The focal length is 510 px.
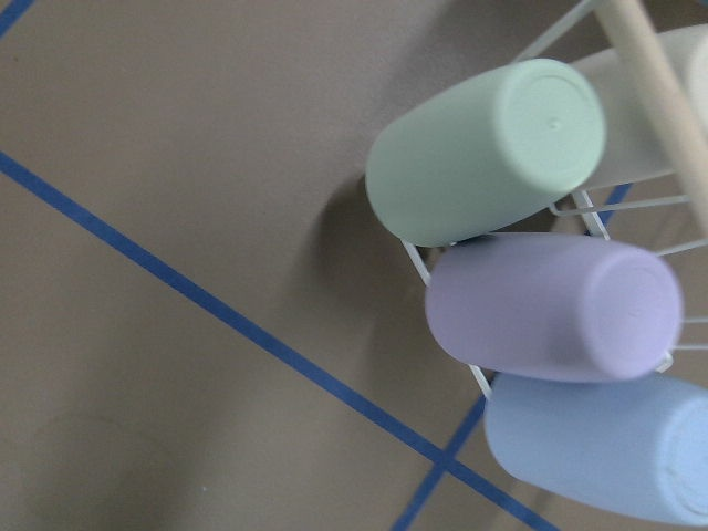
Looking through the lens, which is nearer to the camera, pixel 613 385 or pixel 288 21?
pixel 613 385

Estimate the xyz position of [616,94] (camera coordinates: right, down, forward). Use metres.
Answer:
(0.123, -0.079, 0.238)

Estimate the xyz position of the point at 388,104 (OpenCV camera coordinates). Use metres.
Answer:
(0.024, -0.110, 0.354)

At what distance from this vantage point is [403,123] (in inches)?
10.11

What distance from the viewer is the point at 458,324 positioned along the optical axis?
26.0 cm

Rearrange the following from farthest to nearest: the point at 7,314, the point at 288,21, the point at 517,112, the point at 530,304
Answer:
the point at 288,21, the point at 7,314, the point at 530,304, the point at 517,112

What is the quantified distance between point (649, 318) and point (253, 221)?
0.756 feet

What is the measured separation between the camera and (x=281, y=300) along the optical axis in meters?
0.333

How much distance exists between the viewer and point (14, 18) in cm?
31.7

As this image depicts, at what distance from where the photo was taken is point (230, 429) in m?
0.324

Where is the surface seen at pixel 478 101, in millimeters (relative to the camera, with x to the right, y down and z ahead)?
(49, -64, 201)

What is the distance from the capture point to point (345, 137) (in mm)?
347

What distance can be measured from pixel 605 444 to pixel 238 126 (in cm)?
27.5

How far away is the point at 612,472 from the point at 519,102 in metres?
0.158

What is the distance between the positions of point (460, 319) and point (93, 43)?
28.5 centimetres

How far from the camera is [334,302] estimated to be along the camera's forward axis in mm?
339

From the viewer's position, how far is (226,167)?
33.3 centimetres

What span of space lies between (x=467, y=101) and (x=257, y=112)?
17.5 centimetres

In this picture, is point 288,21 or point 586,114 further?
point 288,21

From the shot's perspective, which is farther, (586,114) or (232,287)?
(232,287)

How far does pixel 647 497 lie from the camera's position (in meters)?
0.204

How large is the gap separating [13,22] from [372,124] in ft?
0.769

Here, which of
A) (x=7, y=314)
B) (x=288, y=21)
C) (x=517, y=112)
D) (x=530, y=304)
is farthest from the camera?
(x=288, y=21)
